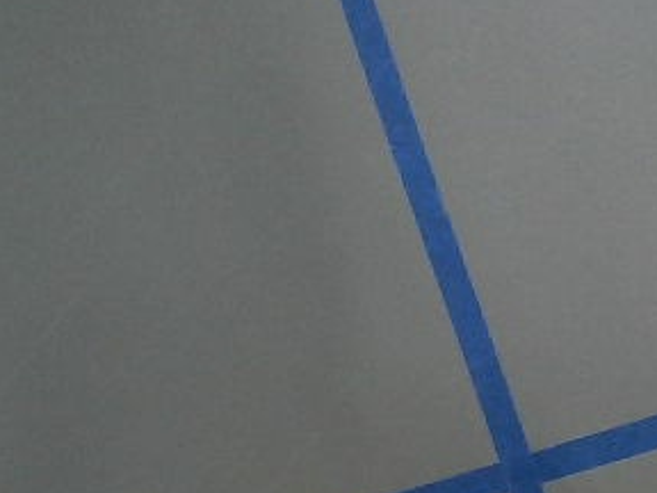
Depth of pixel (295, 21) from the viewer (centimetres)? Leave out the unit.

32.7

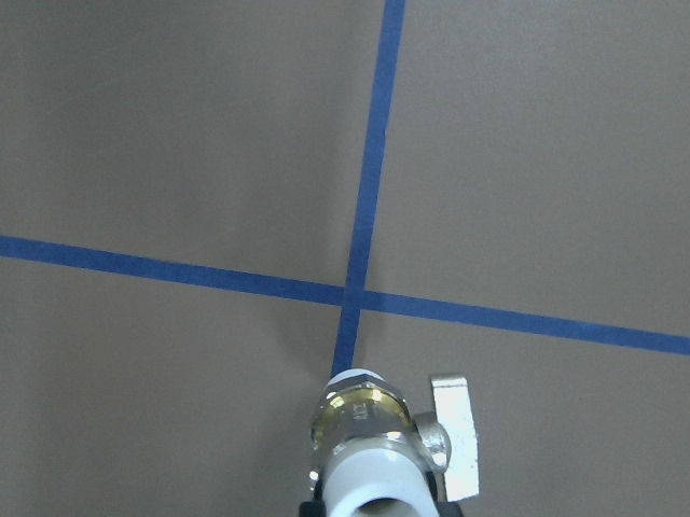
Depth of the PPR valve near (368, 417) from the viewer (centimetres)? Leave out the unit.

17.1

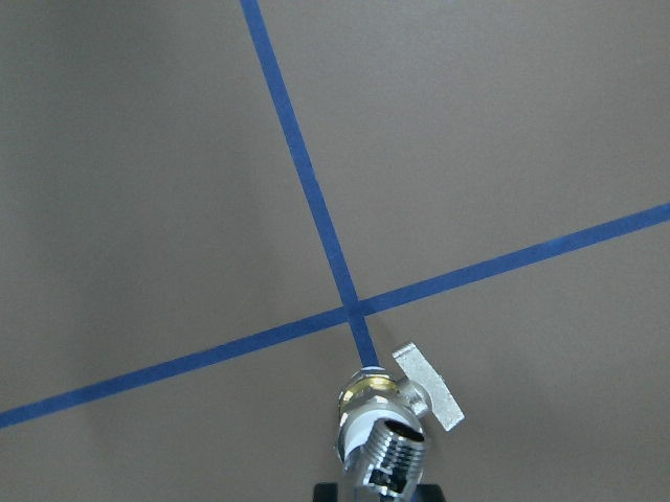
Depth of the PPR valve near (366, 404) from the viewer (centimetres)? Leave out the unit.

22.6

